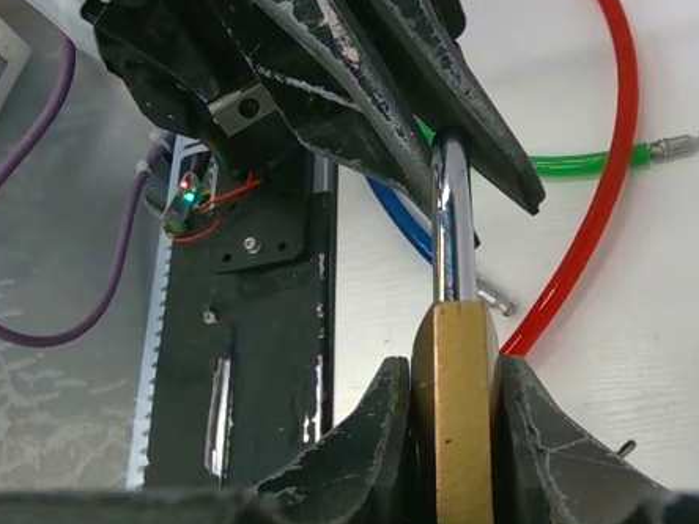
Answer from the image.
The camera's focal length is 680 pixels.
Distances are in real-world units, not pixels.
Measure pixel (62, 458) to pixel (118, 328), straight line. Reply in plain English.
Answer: Estimated: 8.9 centimetres.
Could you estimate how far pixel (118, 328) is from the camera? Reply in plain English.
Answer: Approximately 48.9 centimetres.
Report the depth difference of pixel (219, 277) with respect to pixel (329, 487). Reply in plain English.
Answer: Depth difference is 39.0 centimetres.
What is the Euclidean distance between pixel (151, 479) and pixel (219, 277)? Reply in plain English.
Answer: About 13.1 centimetres apart.
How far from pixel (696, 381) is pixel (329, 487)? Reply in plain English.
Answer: approx 30.0 centimetres
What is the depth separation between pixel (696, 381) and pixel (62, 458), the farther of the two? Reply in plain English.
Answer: Just about 14.1 centimetres.
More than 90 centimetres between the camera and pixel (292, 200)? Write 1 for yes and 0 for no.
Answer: 0
